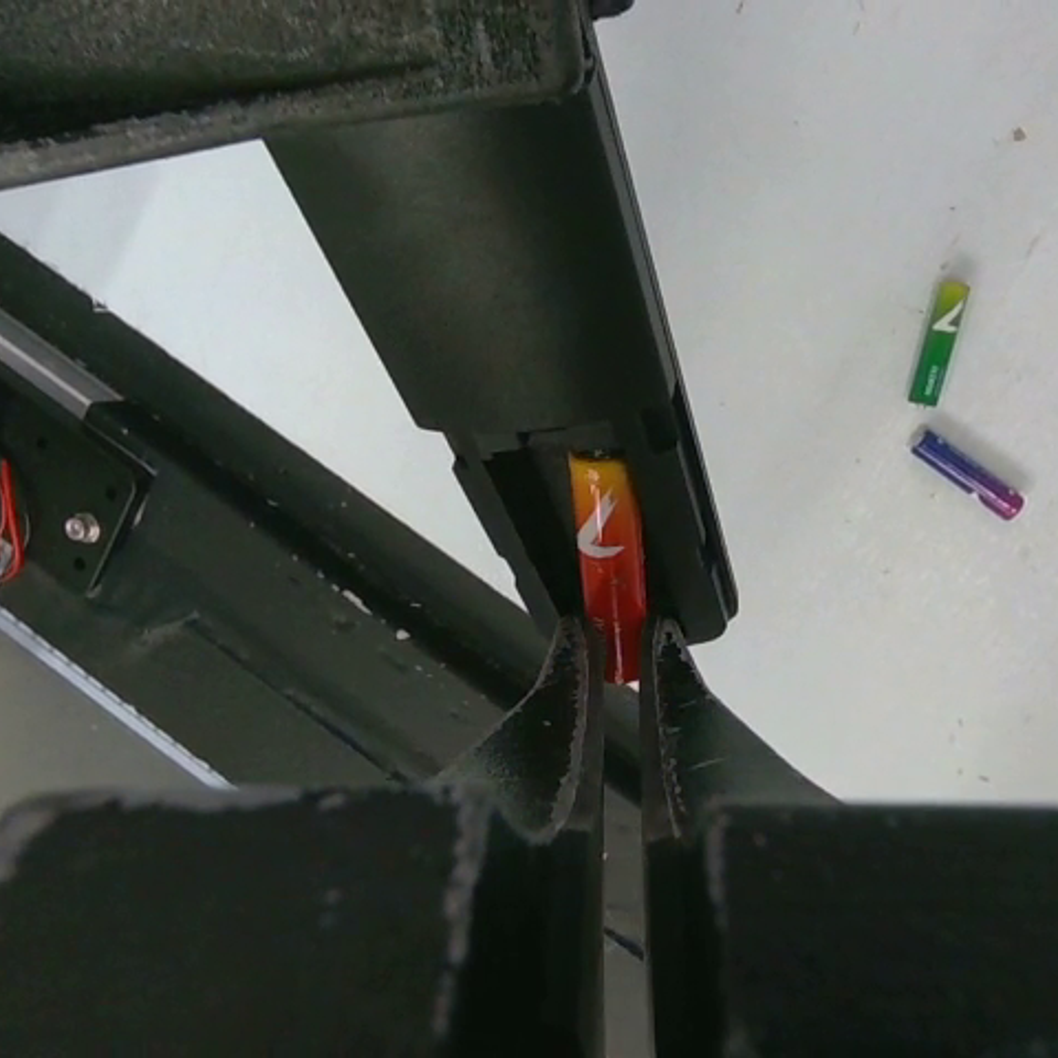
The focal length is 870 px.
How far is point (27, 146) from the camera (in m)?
0.079
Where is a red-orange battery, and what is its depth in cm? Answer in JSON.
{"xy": [607, 508], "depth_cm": 13.4}
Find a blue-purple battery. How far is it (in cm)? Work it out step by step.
Location: (935, 450)
Edge pixels: (916, 438), (1019, 511)
Apparent size = sqrt((1019 - 916)^2 + (511 - 438)^2) = 126 px
Real size: about 4.4 cm
Distance = focal length * real size / apparent size = 870 * 4.4 / 126 = 30.4 cm
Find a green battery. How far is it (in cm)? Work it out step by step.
Location: (948, 307)
Edge pixels: (921, 405), (956, 282)
Apparent size = sqrt((956 - 921)^2 + (405 - 282)^2) = 128 px
Real size: about 4.3 cm
Distance = focal length * real size / apparent size = 870 * 4.3 / 128 = 29.2 cm
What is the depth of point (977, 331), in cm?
30.2
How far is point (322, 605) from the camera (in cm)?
37.9
